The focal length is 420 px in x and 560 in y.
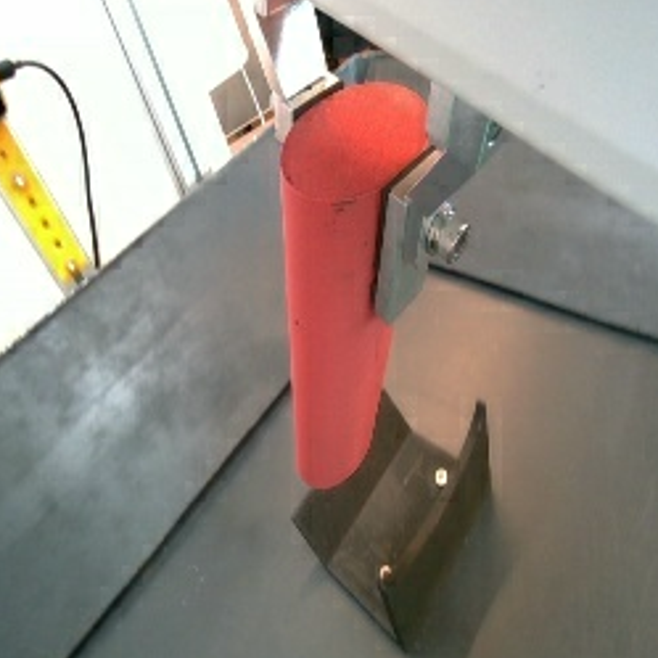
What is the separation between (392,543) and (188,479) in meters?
0.209

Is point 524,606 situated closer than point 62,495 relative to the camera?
Yes

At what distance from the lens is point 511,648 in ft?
0.871

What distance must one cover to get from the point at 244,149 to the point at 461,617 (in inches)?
17.84

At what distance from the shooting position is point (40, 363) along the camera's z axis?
1.298 ft

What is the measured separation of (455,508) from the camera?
0.288 m

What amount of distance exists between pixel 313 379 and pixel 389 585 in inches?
4.88

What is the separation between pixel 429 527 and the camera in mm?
268

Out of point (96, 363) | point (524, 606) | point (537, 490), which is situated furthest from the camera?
point (96, 363)

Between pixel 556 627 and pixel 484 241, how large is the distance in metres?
0.303

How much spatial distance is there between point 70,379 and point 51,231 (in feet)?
0.447

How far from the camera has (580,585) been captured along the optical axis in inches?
10.80

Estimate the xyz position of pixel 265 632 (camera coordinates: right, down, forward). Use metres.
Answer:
(-0.050, 0.178, 0.319)

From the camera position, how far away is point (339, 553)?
0.331m

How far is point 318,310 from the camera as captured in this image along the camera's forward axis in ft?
0.503

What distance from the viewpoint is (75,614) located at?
14.00 inches

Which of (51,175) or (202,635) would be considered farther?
(51,175)

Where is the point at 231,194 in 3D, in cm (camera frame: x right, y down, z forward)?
(-11.9, -12.3, 50.4)

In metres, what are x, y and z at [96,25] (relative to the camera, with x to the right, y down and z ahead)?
(-0.262, -0.257, 0.462)

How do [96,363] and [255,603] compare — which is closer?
[255,603]

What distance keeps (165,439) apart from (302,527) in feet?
0.561

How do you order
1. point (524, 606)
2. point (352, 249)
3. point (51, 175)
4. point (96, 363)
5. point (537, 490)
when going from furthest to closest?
point (51, 175), point (96, 363), point (537, 490), point (524, 606), point (352, 249)

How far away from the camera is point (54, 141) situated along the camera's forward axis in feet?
1.523
